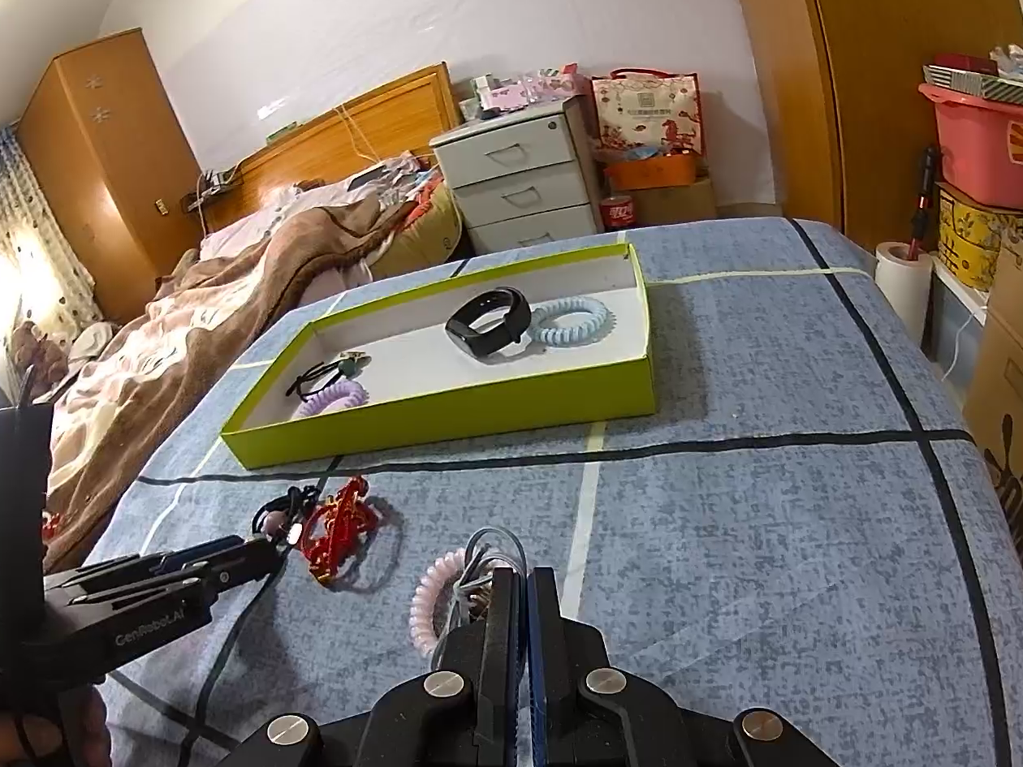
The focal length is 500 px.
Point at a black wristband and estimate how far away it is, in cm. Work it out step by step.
Pixel: (481, 343)
Opposite edges: (454, 340), (528, 303)
Apparent span = sqrt((528 - 454)^2 + (340 - 303)^2) = 83 px
Actual span: about 5.2 cm
Depth = focal length * actual span / apparent span = 500 * 5.2 / 83 = 31.3 cm
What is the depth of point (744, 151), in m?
1.38
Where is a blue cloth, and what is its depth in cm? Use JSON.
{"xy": [797, 537], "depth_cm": 16.4}
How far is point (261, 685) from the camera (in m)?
0.18
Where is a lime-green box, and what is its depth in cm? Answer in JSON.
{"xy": [477, 402], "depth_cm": 24.5}
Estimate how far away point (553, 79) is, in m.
1.26
